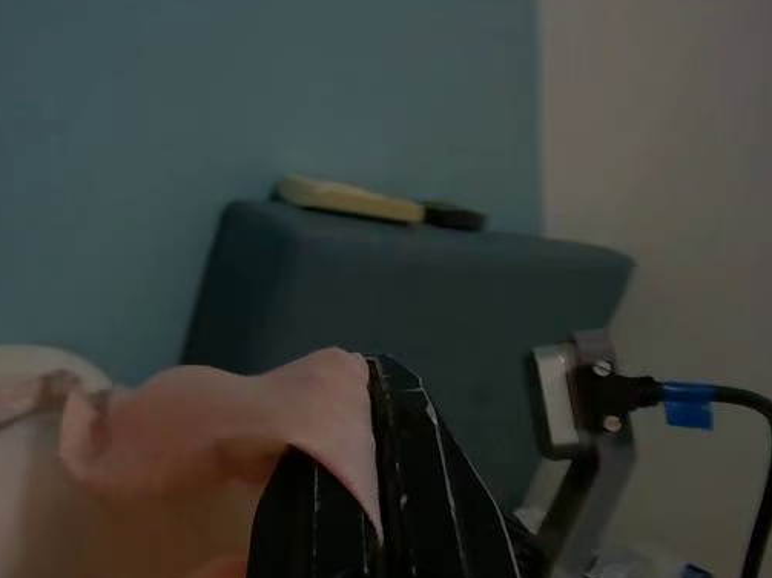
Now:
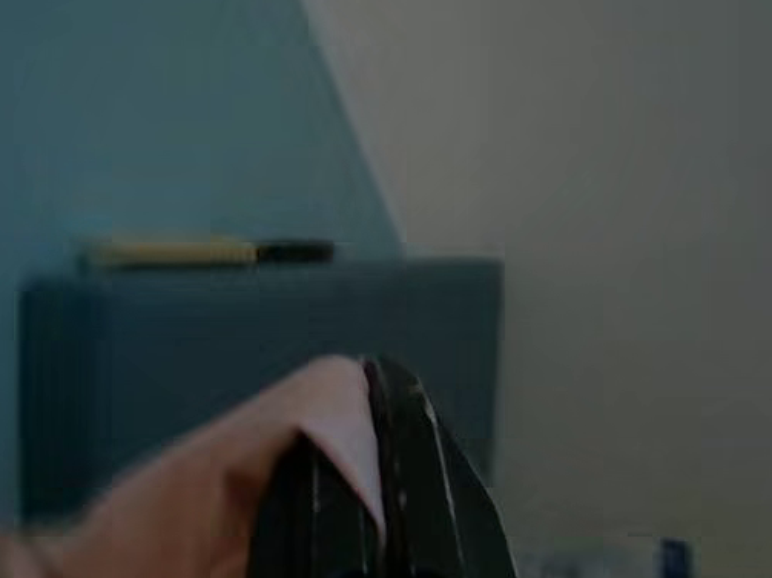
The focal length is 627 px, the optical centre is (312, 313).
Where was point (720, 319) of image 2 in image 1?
out of view
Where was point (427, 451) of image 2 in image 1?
on the gripper
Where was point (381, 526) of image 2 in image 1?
on the gripper
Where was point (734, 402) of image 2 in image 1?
out of view
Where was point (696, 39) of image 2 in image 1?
out of view
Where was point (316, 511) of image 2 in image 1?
on the gripper
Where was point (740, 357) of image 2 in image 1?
out of view
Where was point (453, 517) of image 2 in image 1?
on the gripper
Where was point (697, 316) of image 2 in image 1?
out of view
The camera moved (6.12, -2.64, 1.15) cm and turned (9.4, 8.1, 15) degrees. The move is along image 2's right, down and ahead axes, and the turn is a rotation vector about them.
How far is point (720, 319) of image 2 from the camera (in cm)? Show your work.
Match in image 1: out of view, so can't triangulate
Depth by eye ≈ 87.8 cm
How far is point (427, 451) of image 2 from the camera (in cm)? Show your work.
Match in image 1: it moves with the camera, so can't triangulate
Depth by eye ≈ 7.7 cm
